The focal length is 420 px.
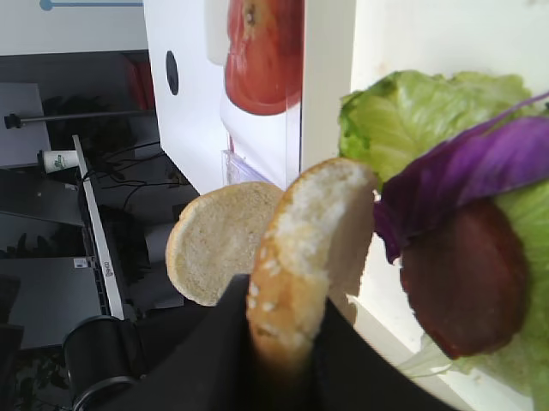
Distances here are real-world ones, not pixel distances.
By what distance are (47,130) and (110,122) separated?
2.351 feet

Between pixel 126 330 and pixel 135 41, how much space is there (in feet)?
3.571

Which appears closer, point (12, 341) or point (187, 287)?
point (187, 287)

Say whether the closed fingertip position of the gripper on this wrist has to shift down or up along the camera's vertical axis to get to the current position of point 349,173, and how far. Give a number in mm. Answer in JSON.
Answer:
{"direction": "up", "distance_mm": 37}

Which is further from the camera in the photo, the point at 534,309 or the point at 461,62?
the point at 461,62

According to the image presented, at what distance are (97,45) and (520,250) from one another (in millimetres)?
1359

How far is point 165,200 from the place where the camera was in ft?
8.145

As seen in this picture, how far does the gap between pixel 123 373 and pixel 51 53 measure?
114.8 cm

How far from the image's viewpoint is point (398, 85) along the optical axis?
5.49 inches

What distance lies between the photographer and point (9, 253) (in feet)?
9.380

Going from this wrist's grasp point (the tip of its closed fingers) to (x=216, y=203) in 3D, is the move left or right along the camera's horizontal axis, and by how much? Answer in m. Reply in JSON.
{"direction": "left", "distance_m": 0.037}

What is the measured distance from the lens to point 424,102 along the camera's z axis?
13.6 cm

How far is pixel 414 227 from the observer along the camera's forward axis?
145 millimetres

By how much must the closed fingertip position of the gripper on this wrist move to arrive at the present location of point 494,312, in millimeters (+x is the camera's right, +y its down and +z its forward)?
(63, 1, 2)

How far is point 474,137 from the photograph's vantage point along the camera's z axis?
122 millimetres

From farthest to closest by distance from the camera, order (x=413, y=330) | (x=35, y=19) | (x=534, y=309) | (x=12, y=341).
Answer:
(x=35, y=19)
(x=12, y=341)
(x=413, y=330)
(x=534, y=309)

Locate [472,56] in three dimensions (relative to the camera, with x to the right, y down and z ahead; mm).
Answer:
(70, -49, 151)

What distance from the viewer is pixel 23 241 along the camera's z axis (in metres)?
2.909

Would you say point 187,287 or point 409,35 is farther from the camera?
point 187,287

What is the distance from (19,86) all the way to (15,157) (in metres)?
0.319

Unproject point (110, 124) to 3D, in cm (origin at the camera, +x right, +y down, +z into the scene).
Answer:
(-101.0, -41.2, 255.3)

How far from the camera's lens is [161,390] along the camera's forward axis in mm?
66

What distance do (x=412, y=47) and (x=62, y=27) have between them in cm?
129.3

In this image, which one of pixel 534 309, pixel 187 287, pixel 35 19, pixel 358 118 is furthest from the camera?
pixel 35 19

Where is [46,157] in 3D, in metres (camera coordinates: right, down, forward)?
(-0.754, -0.113, 1.384)

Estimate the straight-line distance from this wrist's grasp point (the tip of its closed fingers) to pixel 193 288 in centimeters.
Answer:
16.1

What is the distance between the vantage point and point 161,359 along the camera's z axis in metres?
0.389
